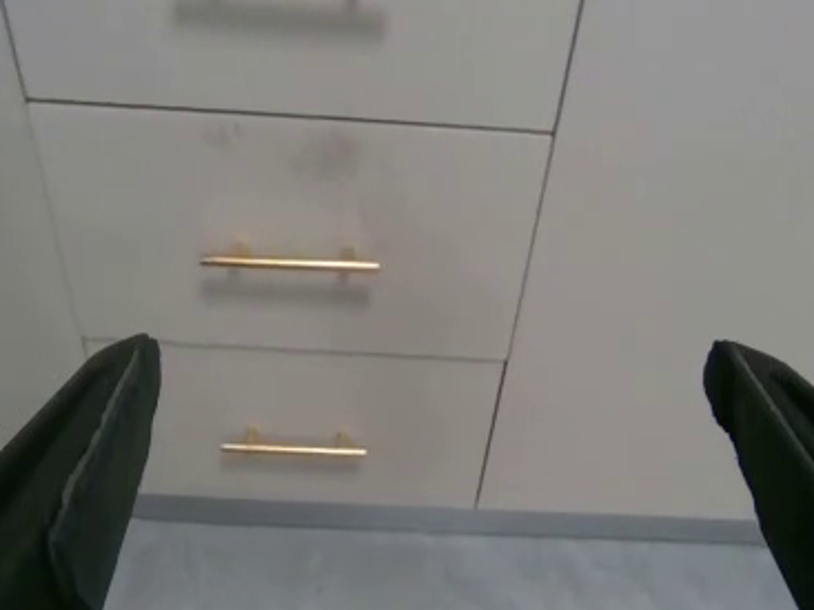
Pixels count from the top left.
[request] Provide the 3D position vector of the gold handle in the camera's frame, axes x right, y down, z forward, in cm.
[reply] (-4.1, 7.9, 81.8)
